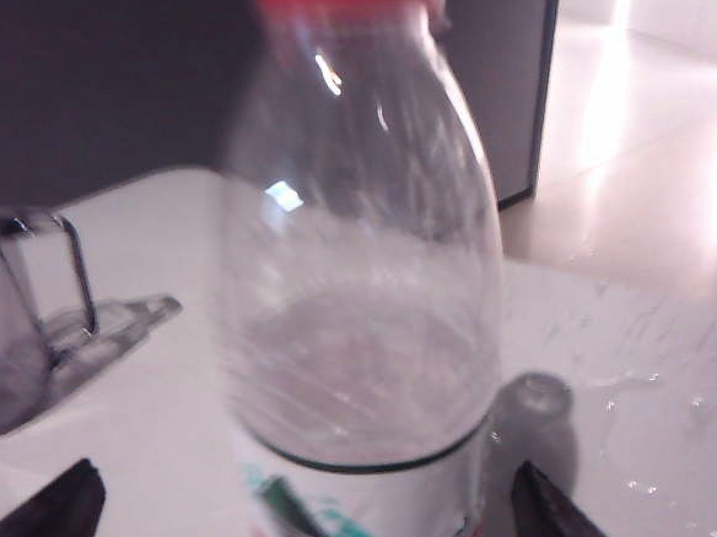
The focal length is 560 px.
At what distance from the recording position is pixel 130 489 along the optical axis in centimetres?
26.3

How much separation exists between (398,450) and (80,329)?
334mm

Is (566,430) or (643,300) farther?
(643,300)

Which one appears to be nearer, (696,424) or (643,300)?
(696,424)

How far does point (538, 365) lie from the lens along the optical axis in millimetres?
325

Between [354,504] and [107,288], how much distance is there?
0.366m

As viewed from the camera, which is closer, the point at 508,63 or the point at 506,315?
the point at 506,315

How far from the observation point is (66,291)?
427mm

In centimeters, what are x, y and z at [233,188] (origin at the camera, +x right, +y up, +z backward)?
(-13.2, 8.6, -59.4)

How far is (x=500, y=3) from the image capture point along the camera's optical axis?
1.959 meters

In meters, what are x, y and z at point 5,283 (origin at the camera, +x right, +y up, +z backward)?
(-0.171, -0.007, -0.273)

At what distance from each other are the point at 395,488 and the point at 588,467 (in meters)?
0.184

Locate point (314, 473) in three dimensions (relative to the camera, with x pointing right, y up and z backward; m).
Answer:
(-0.009, -0.041, -0.112)

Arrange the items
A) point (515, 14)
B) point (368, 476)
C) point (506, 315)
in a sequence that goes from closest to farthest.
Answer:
point (368, 476), point (506, 315), point (515, 14)

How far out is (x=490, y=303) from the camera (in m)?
0.372

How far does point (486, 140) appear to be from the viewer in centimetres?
219.8

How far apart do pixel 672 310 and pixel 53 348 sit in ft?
1.312

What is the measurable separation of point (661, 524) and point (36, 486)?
0.281 meters

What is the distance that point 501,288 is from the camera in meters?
0.398

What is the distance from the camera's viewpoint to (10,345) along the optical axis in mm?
283

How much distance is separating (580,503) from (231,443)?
16.7cm

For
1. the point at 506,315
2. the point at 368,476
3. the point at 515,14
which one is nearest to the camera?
the point at 368,476

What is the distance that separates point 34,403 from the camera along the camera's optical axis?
30.7 cm
